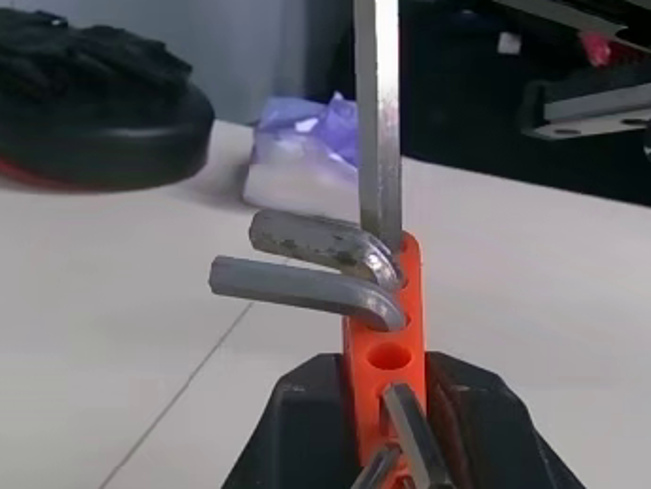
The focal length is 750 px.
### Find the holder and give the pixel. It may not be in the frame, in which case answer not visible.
<383, 429>

